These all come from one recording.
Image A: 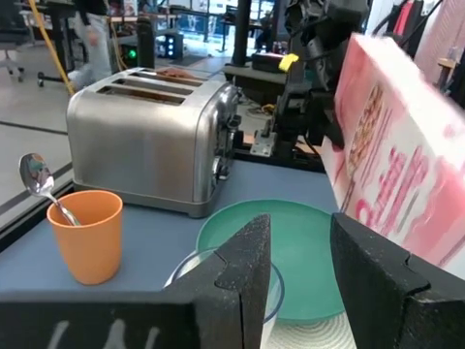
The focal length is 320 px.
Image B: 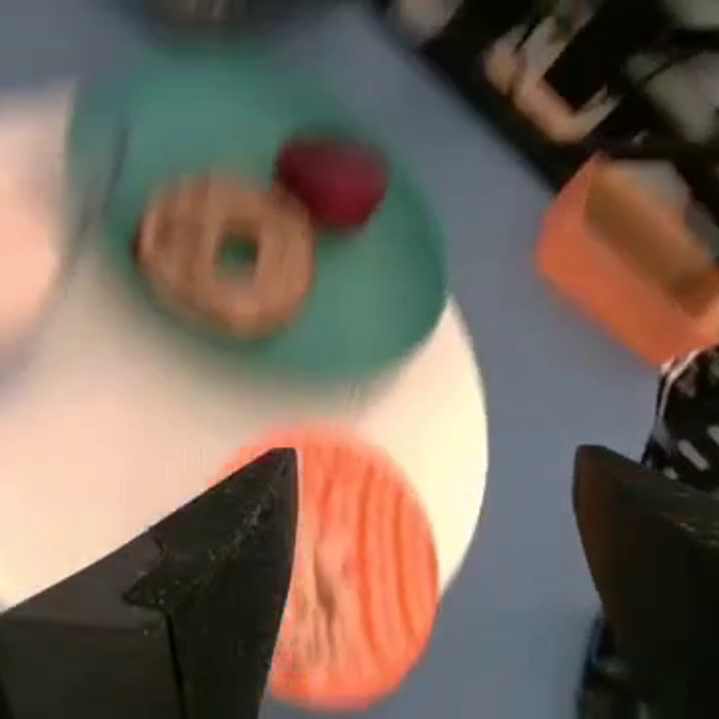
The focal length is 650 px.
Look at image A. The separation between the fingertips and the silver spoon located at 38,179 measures 37.0 cm.
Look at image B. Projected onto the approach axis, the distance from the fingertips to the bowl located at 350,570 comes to 15.4 cm.
